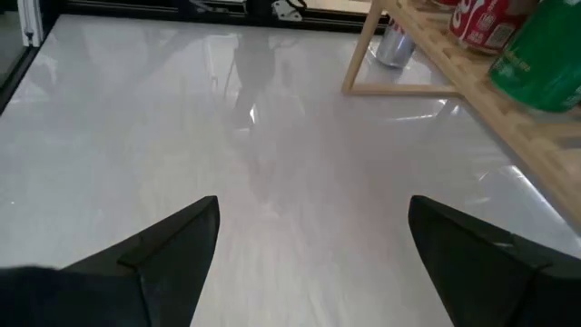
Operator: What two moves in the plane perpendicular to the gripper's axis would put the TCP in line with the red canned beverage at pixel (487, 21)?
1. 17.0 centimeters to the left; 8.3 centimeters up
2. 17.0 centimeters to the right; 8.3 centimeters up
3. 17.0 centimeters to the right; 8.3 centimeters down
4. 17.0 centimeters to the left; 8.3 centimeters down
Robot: 2. 17.0 centimeters to the right; 8.3 centimeters up
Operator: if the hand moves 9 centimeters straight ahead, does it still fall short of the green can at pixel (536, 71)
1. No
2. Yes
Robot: 2. Yes
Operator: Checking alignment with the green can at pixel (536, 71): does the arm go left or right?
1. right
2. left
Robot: 1. right
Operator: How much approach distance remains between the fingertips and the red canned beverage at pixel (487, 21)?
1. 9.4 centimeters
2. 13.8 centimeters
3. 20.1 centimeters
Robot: 3. 20.1 centimeters
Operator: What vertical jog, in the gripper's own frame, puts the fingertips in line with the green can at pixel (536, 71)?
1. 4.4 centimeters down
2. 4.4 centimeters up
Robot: 2. 4.4 centimeters up
